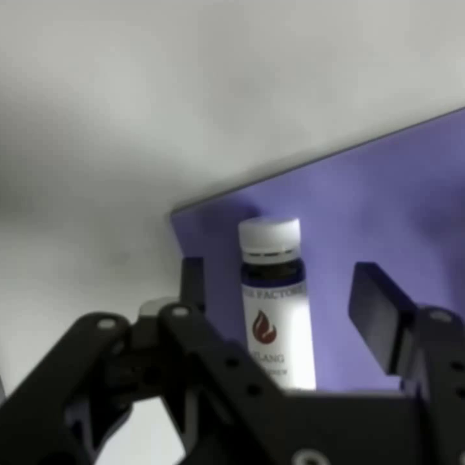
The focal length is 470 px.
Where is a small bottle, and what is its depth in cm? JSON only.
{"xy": [279, 332], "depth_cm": 15.9}
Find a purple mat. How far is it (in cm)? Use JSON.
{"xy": [400, 207], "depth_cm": 17.8}
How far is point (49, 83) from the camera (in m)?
0.169
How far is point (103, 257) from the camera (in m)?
0.179
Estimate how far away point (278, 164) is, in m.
0.175
